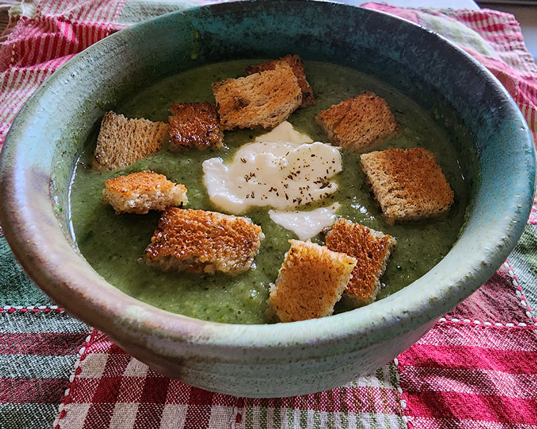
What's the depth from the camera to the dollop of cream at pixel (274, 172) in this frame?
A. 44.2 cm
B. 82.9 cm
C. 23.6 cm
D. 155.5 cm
C
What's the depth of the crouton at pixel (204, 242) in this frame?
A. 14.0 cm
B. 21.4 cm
B
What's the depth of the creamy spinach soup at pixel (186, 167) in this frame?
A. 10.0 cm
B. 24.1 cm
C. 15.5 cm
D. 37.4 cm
B
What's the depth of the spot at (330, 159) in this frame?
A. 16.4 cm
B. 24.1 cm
B
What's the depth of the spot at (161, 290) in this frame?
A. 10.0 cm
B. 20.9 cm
B
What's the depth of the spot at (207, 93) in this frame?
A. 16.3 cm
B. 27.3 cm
B
